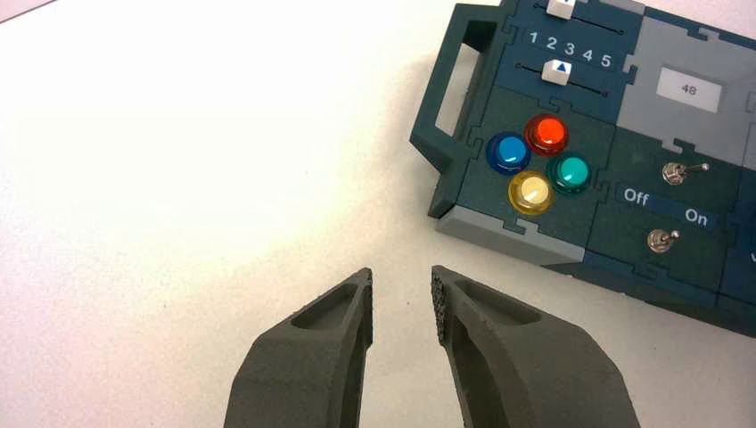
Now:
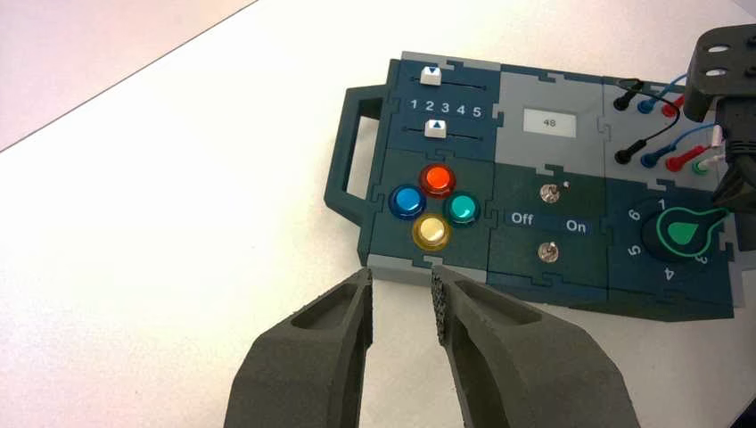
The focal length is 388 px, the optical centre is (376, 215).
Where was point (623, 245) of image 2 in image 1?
[745, 248]
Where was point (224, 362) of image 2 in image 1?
[260, 292]
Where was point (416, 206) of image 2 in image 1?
[519, 160]
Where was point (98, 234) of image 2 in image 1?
[134, 127]
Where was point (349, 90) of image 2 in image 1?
[458, 6]
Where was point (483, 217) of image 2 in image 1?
[592, 186]
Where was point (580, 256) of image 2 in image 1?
[694, 252]
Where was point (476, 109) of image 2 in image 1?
[605, 57]
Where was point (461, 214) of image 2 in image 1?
[569, 179]
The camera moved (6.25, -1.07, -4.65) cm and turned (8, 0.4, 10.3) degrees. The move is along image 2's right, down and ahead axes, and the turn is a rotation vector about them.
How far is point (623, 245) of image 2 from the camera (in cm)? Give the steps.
Match in image 1: (745, 248)
Lens distortion: small
Corrected for the turn = (745, 248) rotated by (-8, -0.4, -10.3) degrees = (748, 236)
Parallax in x = 748 - 623 = 125 px
Pixels from centre = 748 - 376 = 372 px
Depth = (focal length * move right - pixels from centre * move ahead) / parallax = (388 * 6.25 - 372 * (-4.65)) / 125 = (2425 - (-1729.8)) / 125 = 4154.8 / 125 = 33.2 cm
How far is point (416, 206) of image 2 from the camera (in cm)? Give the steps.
Match in image 1: (519, 160)
Lens distortion: small
Corrected for the turn = (519, 160) rotated by (-8, -0.4, -10.3) degrees = (507, 190)
Parallax in x = 507 - 416 = 91 px
Pixels from centre = 507 - 376 = 131 px
Depth = (focal length * move right - pixels from centre * move ahead) / parallax = (388 * 6.25 - 131 * (-4.65)) / 91 = (2425 - (-609.15)) / 91 = 3034.15 / 91 = 33.3 cm
